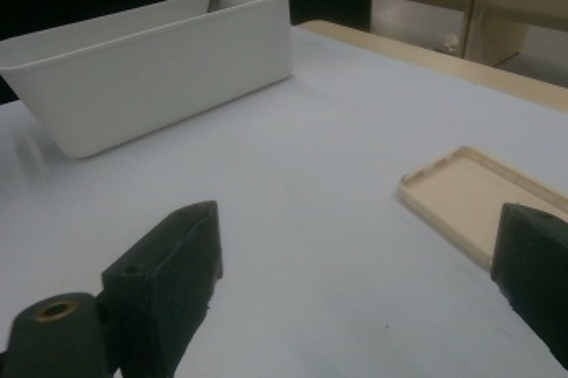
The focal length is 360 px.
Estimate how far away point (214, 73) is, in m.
0.371
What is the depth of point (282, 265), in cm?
23.2
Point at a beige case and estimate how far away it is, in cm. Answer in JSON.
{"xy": [456, 193], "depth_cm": 26.7}
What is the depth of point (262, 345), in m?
0.194
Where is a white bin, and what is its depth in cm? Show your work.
Pixel: (119, 73)
Endpoints: (24, 103), (288, 40)
Apparent size = √((288 − 24)² + (103 − 40)²) = 271 px
Physical size ≈ 25.5 cm
Depth = focal length × physical size / apparent size = 360 × 25.5 / 271 = 33.9 cm
